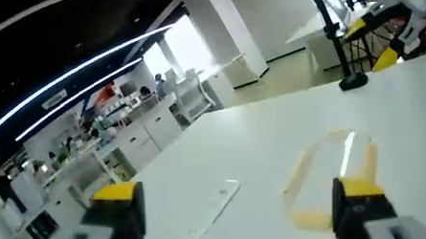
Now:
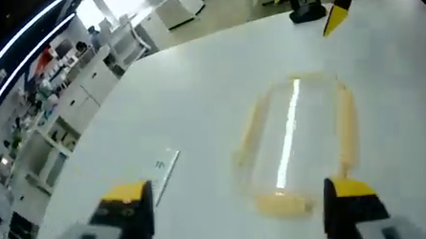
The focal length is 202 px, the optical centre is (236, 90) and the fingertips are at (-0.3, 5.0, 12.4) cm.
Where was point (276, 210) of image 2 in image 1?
[310, 224]
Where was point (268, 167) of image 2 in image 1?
[308, 194]
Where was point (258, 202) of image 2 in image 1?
[297, 219]
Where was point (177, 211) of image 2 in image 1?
[231, 225]
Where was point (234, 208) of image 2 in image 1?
[278, 222]
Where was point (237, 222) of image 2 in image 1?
[279, 232]
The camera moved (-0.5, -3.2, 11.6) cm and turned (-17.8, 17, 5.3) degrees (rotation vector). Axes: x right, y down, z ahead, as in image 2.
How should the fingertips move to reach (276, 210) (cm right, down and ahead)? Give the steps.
Same point in image 1: (310, 224)
Lens distortion: too large to triangulate
Depth ≈ 20.6 cm
Right of the camera ≈ 4.8 cm
Down from the camera ≈ 14.3 cm
Offset = (right, down, depth) - fingertips = (4.8, 14.3, 20.6) - (-0.3, 5.0, 12.4) = (5.1, 9.3, 8.2) cm
Is that point where the fingertips would close? no
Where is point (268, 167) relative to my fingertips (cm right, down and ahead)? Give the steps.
Same point in image 1: (308, 194)
Lens distortion: too large to triangulate
Depth ≈ 25.4 cm
Right of the camera ≈ 4.3 cm
Down from the camera ≈ 10.3 cm
Offset = (right, down, depth) - fingertips = (4.3, 10.3, 25.4) - (-0.3, 5.0, 12.4) = (4.6, 5.3, 13.0) cm
Is that point where the fingertips would close? no
